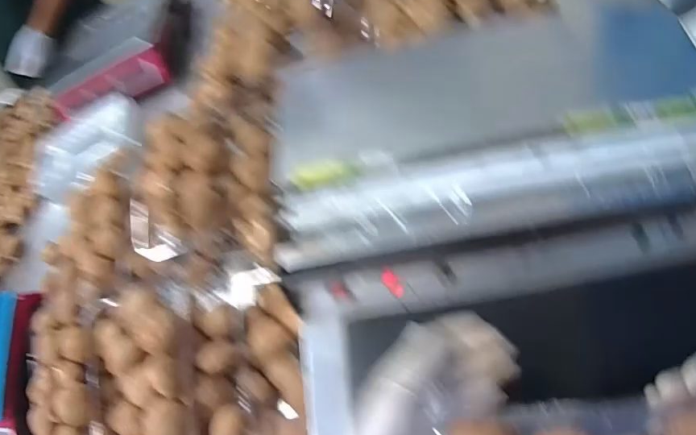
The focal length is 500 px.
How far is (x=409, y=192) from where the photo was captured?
45.3 cm

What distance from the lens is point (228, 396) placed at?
527mm

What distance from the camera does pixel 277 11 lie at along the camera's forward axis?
0.67 meters

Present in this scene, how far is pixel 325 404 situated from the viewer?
18.15 inches

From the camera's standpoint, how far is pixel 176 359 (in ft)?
1.67

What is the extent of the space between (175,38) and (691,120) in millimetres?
882

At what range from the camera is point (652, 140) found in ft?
1.32

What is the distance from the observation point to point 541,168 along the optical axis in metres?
0.43

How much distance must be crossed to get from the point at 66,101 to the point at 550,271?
1.00 meters

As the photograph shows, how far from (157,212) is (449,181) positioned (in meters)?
0.38

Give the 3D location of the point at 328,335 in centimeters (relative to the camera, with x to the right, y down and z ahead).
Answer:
(-2.0, 11.6, 47.5)

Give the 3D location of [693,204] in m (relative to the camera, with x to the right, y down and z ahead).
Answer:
(0.316, -0.018, 0.373)

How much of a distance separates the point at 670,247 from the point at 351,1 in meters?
0.61

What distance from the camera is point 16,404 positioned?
60.4 centimetres

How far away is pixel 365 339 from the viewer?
1.538 feet

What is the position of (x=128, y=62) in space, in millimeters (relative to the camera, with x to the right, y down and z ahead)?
(-427, -308, 863)

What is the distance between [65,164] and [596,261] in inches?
34.17
